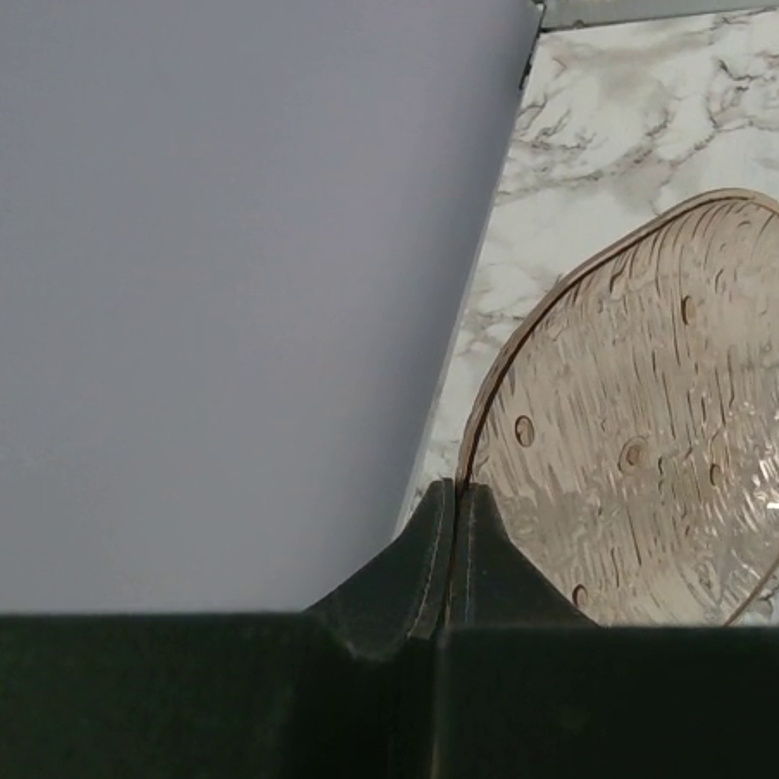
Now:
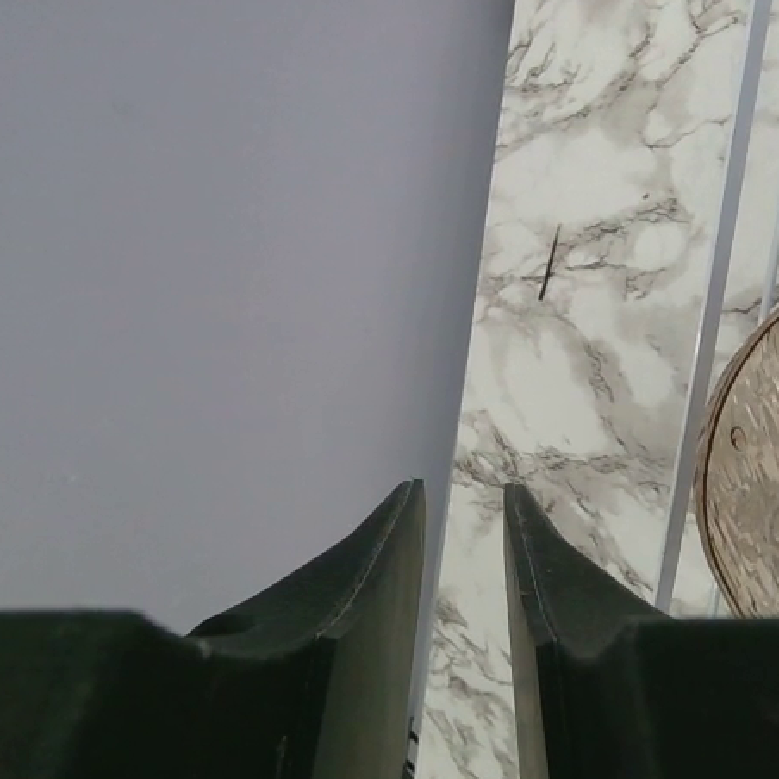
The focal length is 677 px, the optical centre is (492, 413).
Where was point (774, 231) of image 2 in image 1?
hidden
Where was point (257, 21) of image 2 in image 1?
[303, 28]
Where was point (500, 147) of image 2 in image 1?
[502, 193]
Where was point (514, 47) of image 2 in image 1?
[527, 106]
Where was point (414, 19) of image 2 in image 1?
[438, 61]
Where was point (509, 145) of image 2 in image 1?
[512, 193]
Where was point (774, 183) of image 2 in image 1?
hidden
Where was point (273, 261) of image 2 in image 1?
[275, 263]
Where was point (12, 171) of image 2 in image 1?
[35, 119]
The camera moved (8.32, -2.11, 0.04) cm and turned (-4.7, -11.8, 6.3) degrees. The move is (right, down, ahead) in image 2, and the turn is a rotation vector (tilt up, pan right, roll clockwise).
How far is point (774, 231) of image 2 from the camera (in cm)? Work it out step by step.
In image 1: hidden, so can't triangulate
Depth by eye ≈ 32.8 cm
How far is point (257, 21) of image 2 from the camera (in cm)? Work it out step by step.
In image 1: (303, 28)
Lens distortion: small
With the camera's turn undone = (303, 28) rotated by (4.7, 11.8, -6.3) degrees = (397, -15)
Shift in x = 397 - 257 = 140 px
Pixels from centre = 397 - 492 = -95 px
Depth = (focal length × move right - pixels from centre × move ahead) / shift = (677 × 8.32 - (-95) × 0.04) / 140 = (5632.64 - (-3.8)) / 140 = 5636.44 / 140 = 40.3 cm
